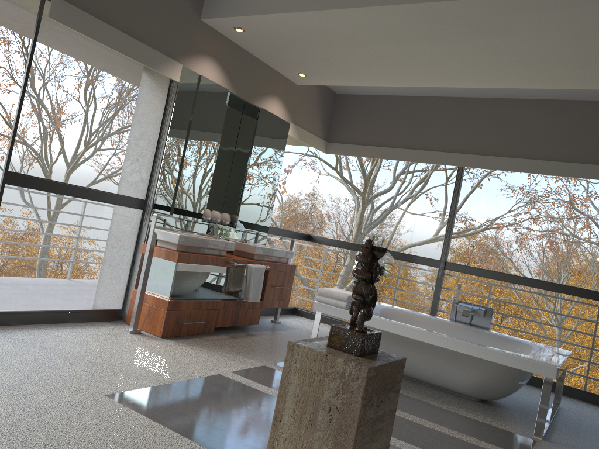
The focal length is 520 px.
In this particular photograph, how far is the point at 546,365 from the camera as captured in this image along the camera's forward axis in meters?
3.57

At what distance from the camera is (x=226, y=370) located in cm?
368

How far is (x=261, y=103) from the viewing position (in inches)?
221

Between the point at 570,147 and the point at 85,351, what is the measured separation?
4.94m

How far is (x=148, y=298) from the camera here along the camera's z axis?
4360 millimetres

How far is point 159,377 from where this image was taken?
3.24 metres

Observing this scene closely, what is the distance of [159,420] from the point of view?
8.49 feet

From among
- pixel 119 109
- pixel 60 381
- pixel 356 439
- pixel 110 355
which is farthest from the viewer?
pixel 119 109

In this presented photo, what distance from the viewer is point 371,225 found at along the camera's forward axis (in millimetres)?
19823

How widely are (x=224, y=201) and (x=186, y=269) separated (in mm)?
1391

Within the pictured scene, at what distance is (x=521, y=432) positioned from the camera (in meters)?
3.62

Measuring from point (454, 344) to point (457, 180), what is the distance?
8.40 ft

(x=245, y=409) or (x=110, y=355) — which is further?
(x=110, y=355)

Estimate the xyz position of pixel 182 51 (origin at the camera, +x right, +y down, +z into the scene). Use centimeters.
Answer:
(-103, -148, 458)

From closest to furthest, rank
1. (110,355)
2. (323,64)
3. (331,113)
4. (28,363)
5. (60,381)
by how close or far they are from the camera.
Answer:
(60,381)
(28,363)
(110,355)
(323,64)
(331,113)

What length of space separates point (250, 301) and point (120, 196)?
5.16ft

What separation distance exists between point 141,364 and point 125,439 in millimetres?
1161

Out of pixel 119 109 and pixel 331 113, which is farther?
pixel 119 109

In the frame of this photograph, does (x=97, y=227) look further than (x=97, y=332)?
Yes

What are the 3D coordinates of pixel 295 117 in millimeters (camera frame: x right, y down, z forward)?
(-45, -1214, 6198)

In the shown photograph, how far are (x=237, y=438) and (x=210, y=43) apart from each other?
3599 mm

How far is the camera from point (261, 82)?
5554 millimetres

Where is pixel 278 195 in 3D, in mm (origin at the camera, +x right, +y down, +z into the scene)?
(-330, -377, 8235)
